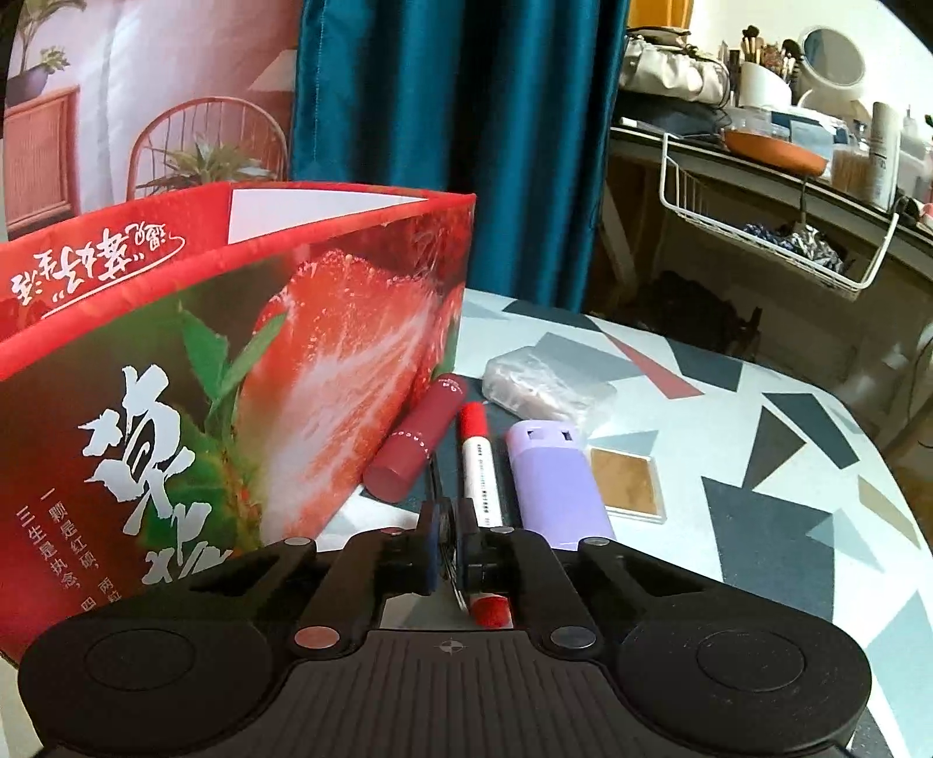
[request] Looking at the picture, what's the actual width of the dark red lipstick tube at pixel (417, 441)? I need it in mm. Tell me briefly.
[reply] Something like 23 mm.
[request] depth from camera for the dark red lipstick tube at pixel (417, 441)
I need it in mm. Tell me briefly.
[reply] Its depth is about 221 mm.
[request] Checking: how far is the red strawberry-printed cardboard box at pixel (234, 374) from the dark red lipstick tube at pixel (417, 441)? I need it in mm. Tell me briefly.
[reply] roughly 125 mm
